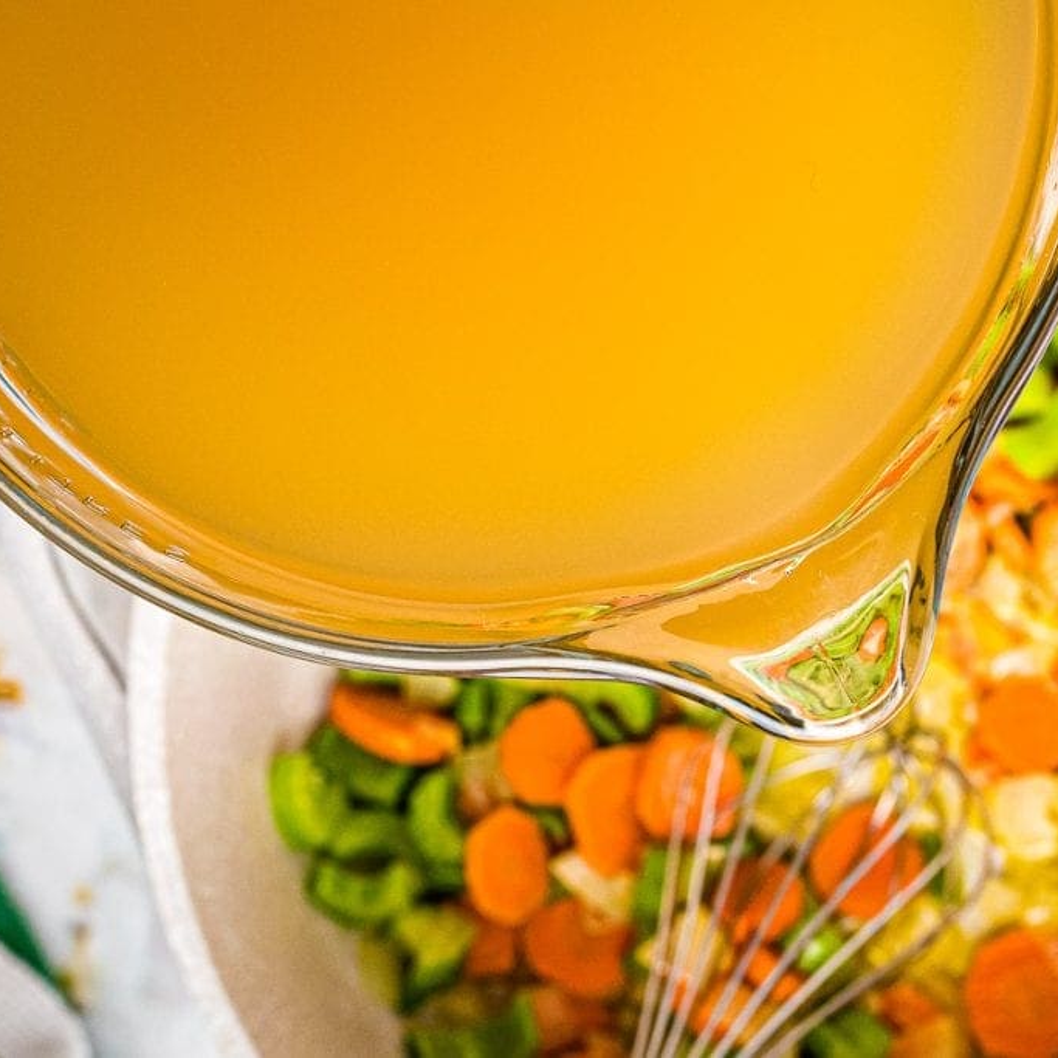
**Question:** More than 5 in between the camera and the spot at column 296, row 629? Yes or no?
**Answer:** Yes.

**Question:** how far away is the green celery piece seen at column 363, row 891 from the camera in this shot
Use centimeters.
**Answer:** 42 cm.

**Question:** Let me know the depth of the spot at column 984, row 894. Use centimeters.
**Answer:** 43 cm.

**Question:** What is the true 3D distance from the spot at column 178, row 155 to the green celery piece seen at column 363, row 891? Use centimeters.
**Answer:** 19 cm.

